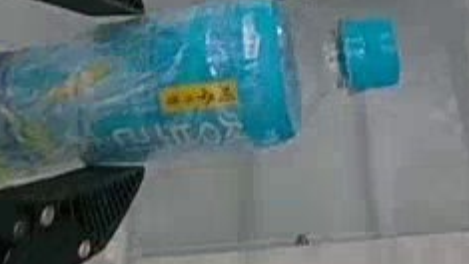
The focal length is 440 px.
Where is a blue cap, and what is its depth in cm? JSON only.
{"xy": [370, 61], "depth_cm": 14.9}
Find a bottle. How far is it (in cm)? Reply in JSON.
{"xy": [208, 77], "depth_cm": 15.1}
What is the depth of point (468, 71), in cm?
32.1
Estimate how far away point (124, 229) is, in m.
0.321
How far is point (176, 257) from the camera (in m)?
0.308
